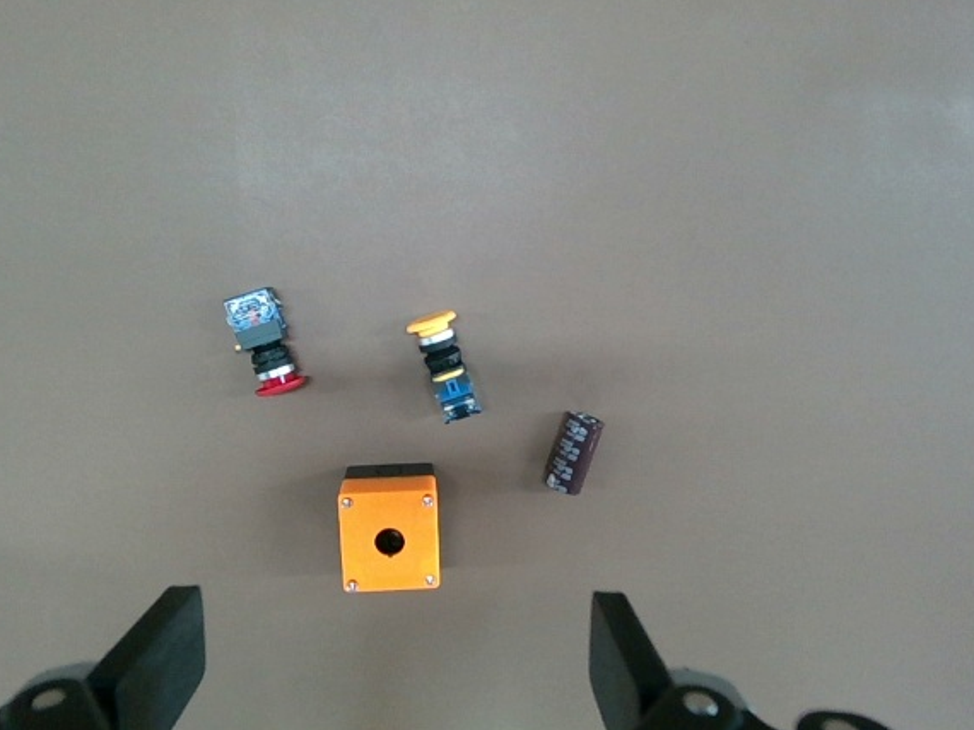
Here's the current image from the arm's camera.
<question>Turned upside down, would this picture show the red-capped button @ (264, 347) on the gripper's right?</question>
<answer>Yes.</answer>
<question>To get the red-capped button @ (264, 347) out of the picture by the shortest sideways route, do I slide it right or left?</question>
<answer>Left.</answer>
